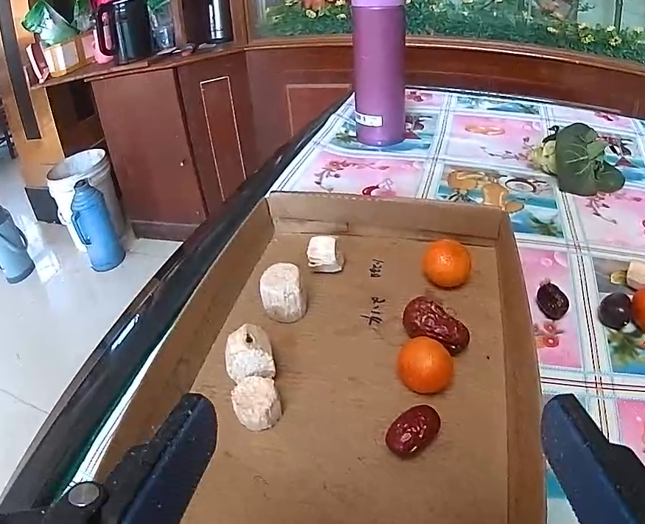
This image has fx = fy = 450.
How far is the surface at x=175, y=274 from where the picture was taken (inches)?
I'd estimate 14.9 in.
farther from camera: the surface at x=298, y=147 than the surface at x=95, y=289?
no
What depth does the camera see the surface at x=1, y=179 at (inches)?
Depth: 111.6 in.
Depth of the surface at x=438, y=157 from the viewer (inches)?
Around 20.2 in.
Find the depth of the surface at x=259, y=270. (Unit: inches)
Its depth is about 14.5 in.
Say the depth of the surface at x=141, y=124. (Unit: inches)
The surface at x=141, y=124 sits about 59.9 in away.
